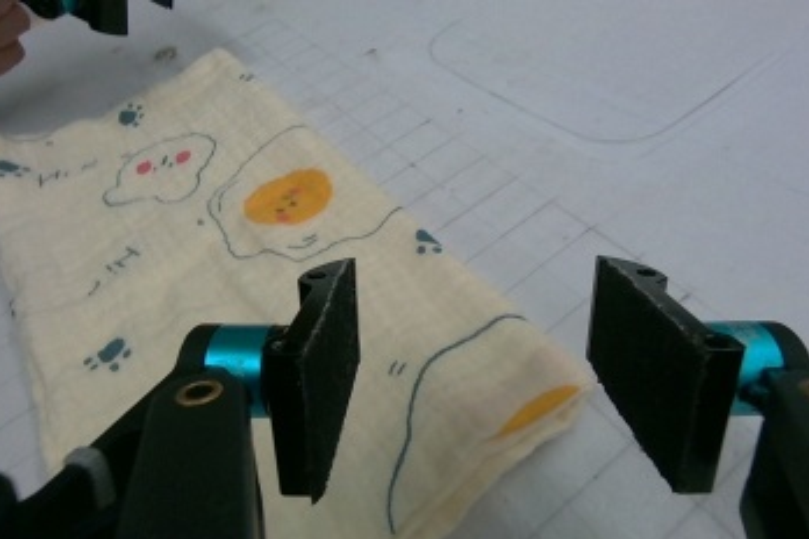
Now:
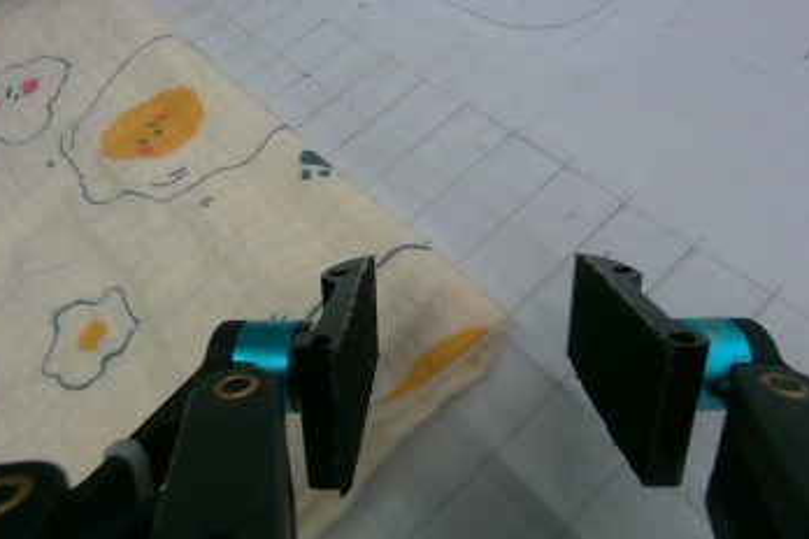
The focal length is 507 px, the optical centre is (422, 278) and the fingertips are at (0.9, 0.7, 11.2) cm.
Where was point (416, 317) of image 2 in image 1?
[518, 374]
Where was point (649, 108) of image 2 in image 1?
[708, 215]
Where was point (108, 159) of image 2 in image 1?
[250, 222]
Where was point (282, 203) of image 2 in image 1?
[400, 271]
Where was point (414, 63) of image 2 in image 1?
[506, 163]
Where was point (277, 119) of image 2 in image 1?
[394, 201]
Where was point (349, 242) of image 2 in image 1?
[459, 309]
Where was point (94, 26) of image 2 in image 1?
[237, 113]
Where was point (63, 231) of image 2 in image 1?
[211, 278]
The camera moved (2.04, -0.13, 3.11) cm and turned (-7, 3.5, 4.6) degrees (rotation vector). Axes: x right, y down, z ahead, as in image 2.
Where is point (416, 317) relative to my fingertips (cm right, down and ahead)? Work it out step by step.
Same point in image 1: (518, 374)
Lens distortion: small
Corrected for the turn = (518, 374) rotated by (7, -3.5, -4.6) degrees = (490, 304)
Shift in x = 490 - 416 = 74 px
Pixels from centre = 490 - 422 = 68 px
Depth = (focal length · move right - pixels from centre · move ahead) / shift = (507 · 2.04 - 68 · 3.11) / 74 = (1034.28 - 211.48) / 74 = 822.8 / 74 = 11.1 cm
Right of the camera = (x - centre x) · depth / focal length = (416 - 422) · 11.1 / 507 = -0.1 cm
Down from the camera = (y - centre y) · depth / focal length = (317 - 278) · 11.1 / 507 = 0.9 cm
Offset = (right, down, depth) - fingertips = (-0.1, 0.9, 11.1) - (0.9, 0.7, 11.2) = (-1.0, 0.2, -0.1) cm
If I closed now, would that point be between the fingertips? yes
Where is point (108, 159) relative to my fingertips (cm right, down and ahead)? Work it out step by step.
Same point in image 1: (250, 222)
Lens distortion: small
Corrected for the turn = (250, 222) rotated by (7, -3.5, -4.6) degrees = (204, 172)
Shift in x = 204 - 108 = 96 px
Pixels from centre = 204 - 422 = -218 px
Depth = (focal length · move right - pixels from centre · move ahead) / shift = (507 · 2.04 - (-218) · 3.11) / 96 = (1034.28 - (-677.98)) / 96 = 1712.26 / 96 = 17.8 cm
Right of the camera = (x - centre x) · depth / focal length = (108 - 422) · 17.8 / 507 = -11.0 cm
Down from the camera = (y - centre y) · depth / focal length = (159 - 278) · 17.8 / 507 = -4.2 cm
Offset = (right, down, depth) - fingertips = (-11.0, -4.2, 17.8) - (0.9, 0.7, 11.2) = (-11.9, -4.9, 6.6) cm
If I closed now, would that point be between the fingertips? no
